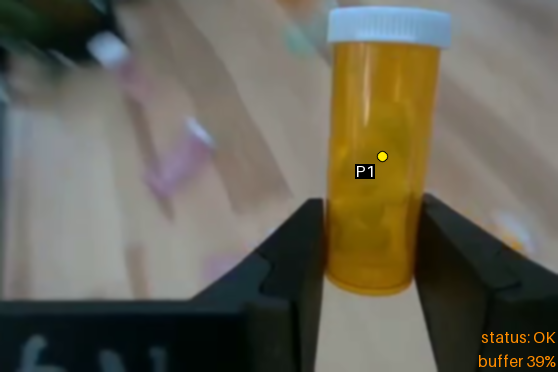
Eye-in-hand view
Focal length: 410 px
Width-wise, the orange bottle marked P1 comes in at 2.3 centimeters.
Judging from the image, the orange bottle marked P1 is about 6.3 centimeters long.
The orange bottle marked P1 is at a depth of 8.9 centimeters.
